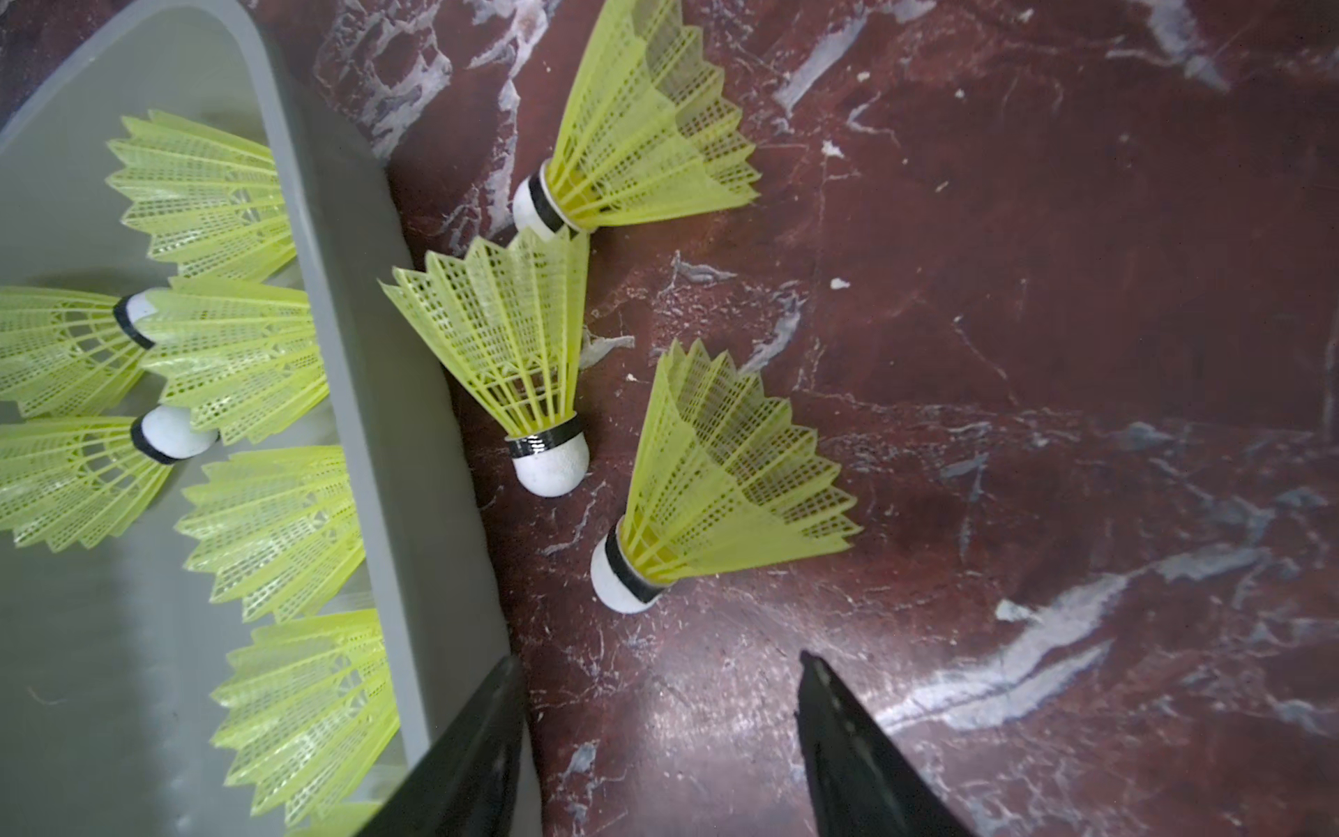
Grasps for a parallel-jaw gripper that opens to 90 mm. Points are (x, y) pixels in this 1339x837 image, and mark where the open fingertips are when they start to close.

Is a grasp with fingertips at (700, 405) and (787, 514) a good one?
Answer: No

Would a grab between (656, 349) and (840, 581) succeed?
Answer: Yes

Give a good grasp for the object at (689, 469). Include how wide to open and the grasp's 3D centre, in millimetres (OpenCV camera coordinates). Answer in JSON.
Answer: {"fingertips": [[619, 442], [886, 531]], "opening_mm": 74, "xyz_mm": [23, 18, 129]}

